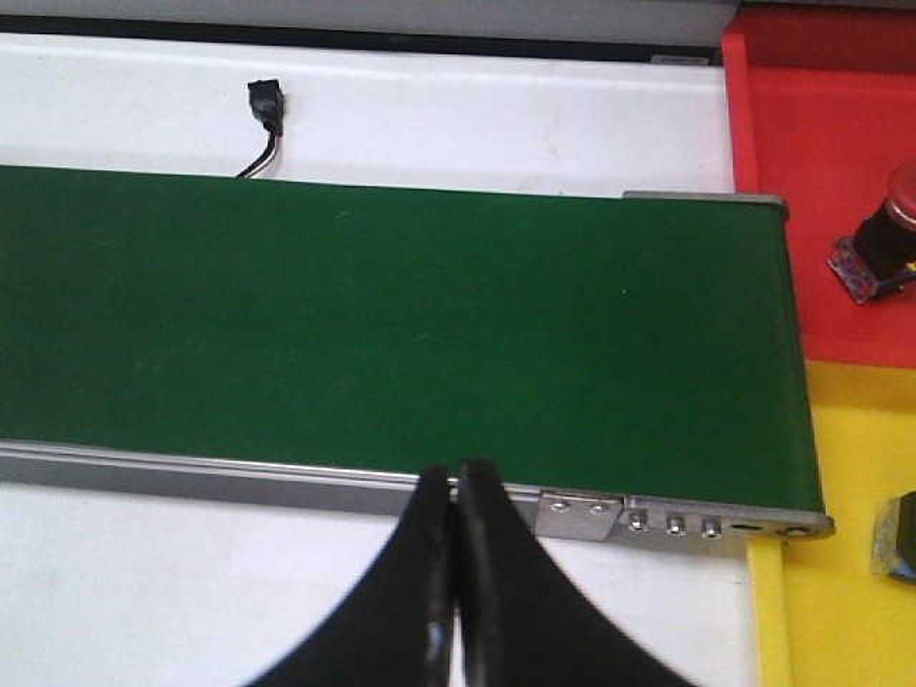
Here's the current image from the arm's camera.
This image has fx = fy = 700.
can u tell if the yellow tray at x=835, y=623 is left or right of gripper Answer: Right.
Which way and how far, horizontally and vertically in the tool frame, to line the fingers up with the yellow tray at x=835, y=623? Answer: Right 165 mm; down 163 mm.
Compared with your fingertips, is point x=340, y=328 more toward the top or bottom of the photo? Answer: Top.
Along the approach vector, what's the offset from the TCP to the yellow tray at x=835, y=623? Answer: 152 mm.
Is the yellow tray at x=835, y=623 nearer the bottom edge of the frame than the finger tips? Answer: Yes.
